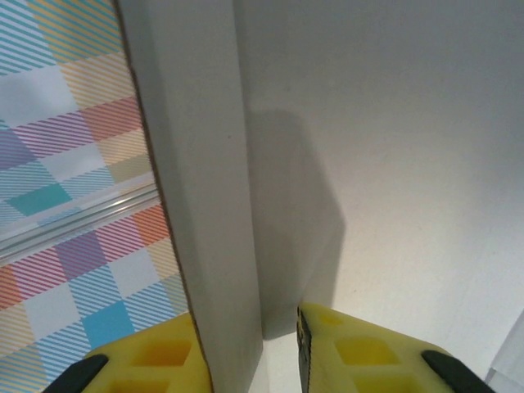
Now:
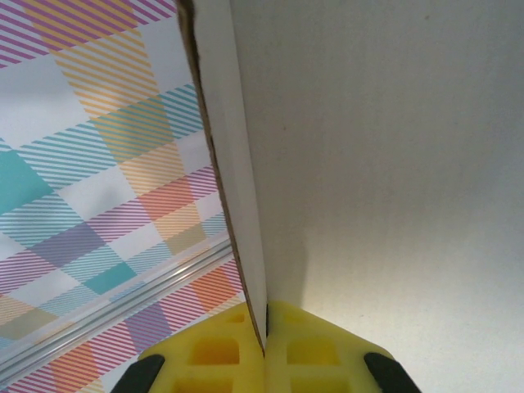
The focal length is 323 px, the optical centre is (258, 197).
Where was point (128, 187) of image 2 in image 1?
[69, 96]
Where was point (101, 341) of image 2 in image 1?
[26, 266]
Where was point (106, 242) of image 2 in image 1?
[36, 158]
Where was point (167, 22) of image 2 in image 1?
out of view
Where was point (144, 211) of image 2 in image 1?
[86, 128]
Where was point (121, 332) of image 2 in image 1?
[50, 258]
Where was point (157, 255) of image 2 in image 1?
[97, 180]
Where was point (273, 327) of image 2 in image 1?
on the gripper
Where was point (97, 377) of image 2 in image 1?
[20, 301]
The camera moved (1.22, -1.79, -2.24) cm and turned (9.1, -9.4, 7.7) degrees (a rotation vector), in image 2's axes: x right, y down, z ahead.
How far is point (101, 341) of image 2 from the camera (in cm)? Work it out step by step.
Same point in image 1: (26, 266)
Lens distortion: small
Without the rotation = (26, 266) rotated by (-9.1, 9.4, -7.7) degrees = (103, 339)
Disparity in x = 103 - 101 = 2 px, too small to triangulate
Depth by eye ≈ 74.4 cm
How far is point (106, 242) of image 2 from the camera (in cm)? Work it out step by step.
Same point in image 1: (36, 158)
Lens distortion: small
Without the rotation = (36, 158) rotated by (-9.1, 9.4, -7.7) degrees = (107, 235)
Disparity in y = 235 - 242 = -7 px, too small to triangulate
Depth by eye ≈ 57.7 cm
